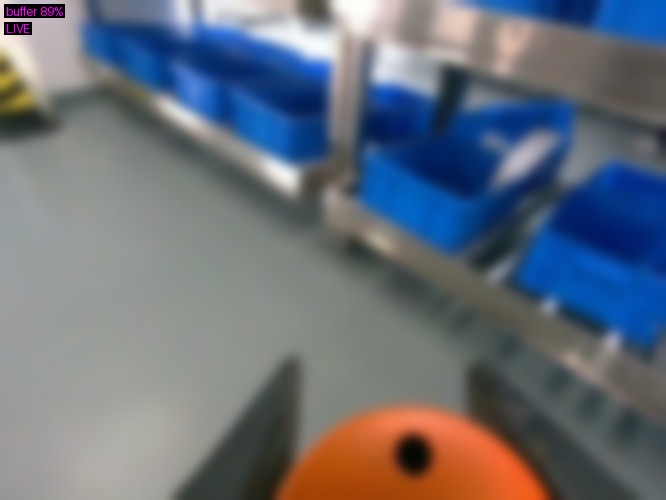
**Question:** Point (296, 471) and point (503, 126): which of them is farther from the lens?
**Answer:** point (503, 126)

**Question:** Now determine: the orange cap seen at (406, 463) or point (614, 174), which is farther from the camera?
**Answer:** point (614, 174)

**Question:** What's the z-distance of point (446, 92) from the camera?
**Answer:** ~168.3 cm

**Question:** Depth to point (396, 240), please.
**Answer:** ~117.5 cm

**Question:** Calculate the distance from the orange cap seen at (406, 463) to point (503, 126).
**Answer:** ~150.4 cm

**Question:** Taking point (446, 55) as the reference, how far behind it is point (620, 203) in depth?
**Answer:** ~36.0 cm

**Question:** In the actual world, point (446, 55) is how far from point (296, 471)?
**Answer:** ~92.9 cm

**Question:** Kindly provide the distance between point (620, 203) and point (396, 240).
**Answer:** ~66.9 cm

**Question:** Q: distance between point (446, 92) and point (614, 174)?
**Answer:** ~71.6 cm

